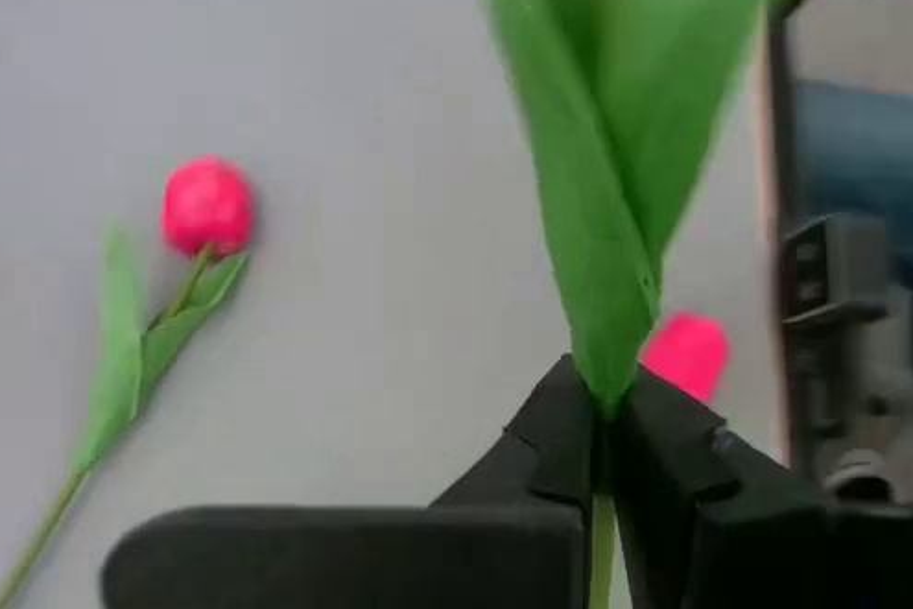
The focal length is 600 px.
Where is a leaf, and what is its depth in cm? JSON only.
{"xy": [118, 368], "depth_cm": 23.9}
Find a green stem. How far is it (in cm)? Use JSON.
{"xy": [28, 556], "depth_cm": 23.0}
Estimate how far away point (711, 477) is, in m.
0.06
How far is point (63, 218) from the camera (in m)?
0.27
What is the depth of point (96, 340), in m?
0.26
